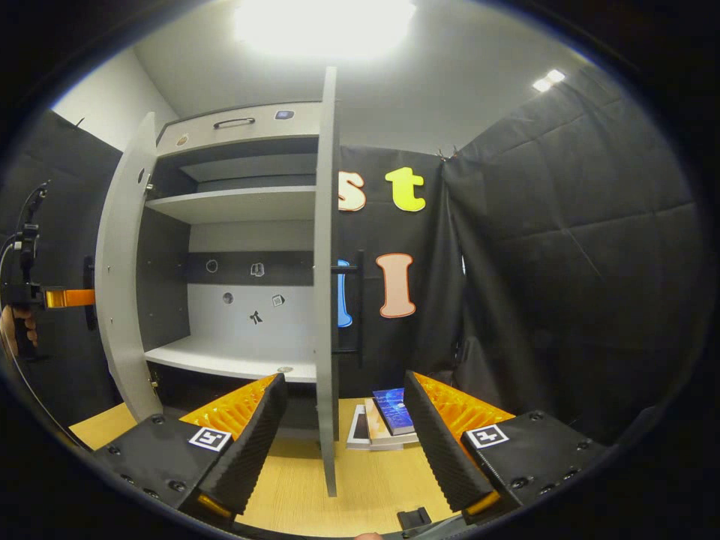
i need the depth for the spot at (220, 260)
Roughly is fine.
Roughly 696 mm
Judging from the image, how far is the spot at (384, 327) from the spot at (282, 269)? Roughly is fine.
Roughly 575 mm
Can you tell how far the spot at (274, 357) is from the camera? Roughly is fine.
Roughly 587 mm
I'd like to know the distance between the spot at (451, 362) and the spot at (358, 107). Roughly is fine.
Roughly 1748 mm
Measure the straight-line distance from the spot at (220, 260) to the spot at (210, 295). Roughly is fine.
Roughly 137 mm
